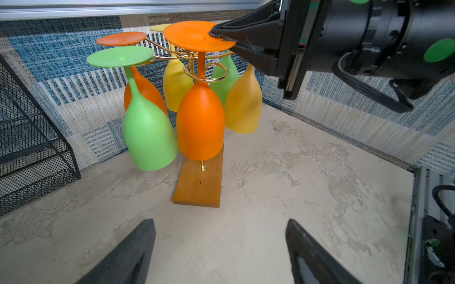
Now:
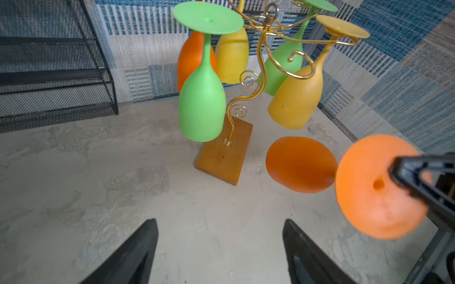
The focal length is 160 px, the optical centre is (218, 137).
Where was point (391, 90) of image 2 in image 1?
[324, 75]
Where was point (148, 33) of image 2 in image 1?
[98, 93]
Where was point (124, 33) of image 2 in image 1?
[73, 100]
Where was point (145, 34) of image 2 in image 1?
[96, 95]
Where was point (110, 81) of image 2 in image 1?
[67, 149]
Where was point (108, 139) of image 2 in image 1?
[75, 209]
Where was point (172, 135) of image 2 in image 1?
[145, 180]
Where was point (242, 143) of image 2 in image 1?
[217, 162]
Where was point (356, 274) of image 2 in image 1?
[363, 247]
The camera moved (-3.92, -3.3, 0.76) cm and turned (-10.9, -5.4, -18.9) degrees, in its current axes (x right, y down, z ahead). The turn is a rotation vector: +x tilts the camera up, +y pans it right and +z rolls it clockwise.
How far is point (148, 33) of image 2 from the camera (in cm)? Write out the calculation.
Same point in image 1: (98, 93)
Lens distortion: small, but non-square pixels can throw off triangulation
Depth ≈ 43.7 cm
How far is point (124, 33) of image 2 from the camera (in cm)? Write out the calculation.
Same point in image 1: (73, 100)
Lens distortion: small, but non-square pixels can throw off triangulation
Depth ≈ 41.2 cm
